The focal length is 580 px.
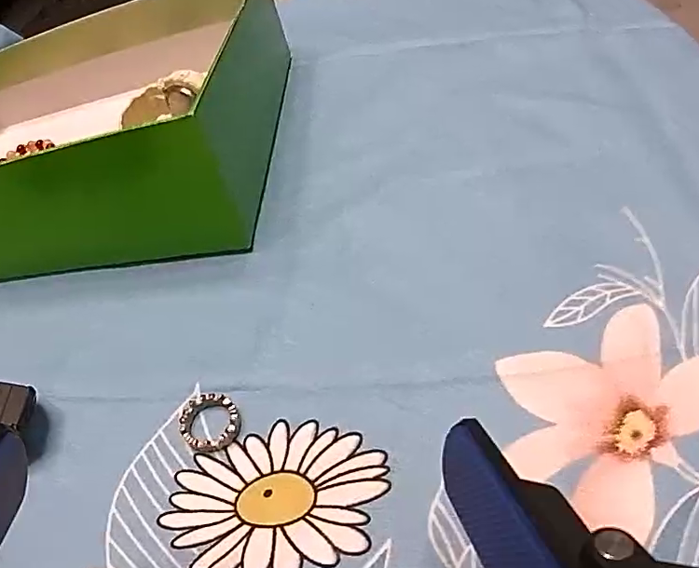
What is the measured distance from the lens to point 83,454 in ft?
0.647

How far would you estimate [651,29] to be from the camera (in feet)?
1.126

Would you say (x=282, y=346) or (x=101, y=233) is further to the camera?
(x=101, y=233)

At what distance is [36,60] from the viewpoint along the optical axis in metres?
0.382

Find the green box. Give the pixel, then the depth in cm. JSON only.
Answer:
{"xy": [80, 218], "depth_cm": 24.4}

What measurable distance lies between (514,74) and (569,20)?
9.9cm

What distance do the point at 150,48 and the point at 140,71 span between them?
2.2 centimetres

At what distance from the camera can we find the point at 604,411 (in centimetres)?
17.7

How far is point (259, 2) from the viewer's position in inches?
12.60

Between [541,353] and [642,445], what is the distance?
0.166ft

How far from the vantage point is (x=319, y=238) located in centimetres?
25.8

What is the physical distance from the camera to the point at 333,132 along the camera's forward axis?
12.44 inches

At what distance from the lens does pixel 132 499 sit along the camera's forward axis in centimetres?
18.2

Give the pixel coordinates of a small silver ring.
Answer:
[211, 418]

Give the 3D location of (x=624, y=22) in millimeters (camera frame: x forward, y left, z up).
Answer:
(354, -210, 184)

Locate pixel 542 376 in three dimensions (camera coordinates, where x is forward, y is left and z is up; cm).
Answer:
(19.1, -6.8, -3.2)

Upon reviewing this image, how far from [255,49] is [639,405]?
0.259m

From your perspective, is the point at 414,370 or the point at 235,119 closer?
the point at 414,370

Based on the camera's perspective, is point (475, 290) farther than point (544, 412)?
Yes
